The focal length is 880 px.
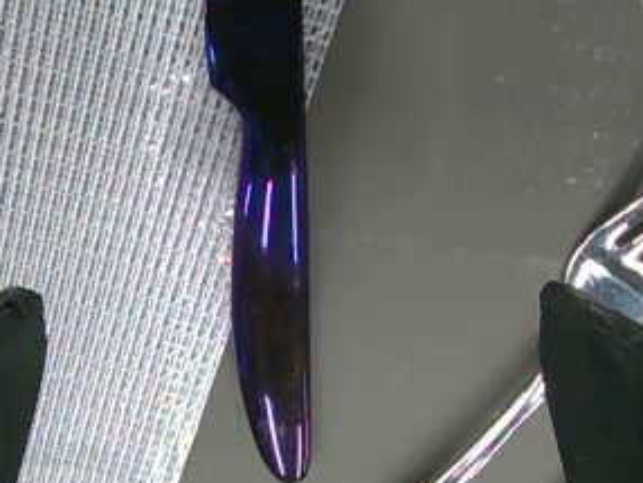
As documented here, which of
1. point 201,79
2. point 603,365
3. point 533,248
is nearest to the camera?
point 603,365

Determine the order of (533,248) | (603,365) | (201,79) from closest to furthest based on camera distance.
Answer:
(603,365), (201,79), (533,248)

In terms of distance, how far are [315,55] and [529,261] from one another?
0.220 feet

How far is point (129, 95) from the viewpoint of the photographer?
178mm

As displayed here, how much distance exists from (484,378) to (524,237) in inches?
1.49

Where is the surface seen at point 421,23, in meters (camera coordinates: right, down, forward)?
(0.020, -0.043, 0.173)

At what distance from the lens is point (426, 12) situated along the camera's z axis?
17.2 centimetres

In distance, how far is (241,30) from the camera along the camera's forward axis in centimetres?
16.7

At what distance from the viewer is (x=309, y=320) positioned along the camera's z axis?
0.20 m

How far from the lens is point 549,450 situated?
0.730 ft

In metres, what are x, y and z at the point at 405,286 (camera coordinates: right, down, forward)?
(0.019, 0.010, 0.200)

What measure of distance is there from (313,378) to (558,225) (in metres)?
0.07

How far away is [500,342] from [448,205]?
0.124 feet

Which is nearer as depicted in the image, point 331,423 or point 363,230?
point 363,230

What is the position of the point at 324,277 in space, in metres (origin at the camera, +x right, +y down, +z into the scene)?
(0.001, 0.008, 0.199)

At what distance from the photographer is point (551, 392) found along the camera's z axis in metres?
0.15

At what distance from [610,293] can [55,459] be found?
0.14 meters

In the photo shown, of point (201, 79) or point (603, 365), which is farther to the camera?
point (201, 79)

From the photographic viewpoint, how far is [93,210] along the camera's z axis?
189 mm

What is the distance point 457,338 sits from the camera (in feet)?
0.68

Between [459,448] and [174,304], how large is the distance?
80 mm

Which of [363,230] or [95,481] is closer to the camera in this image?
[363,230]

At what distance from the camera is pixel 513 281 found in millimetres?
200
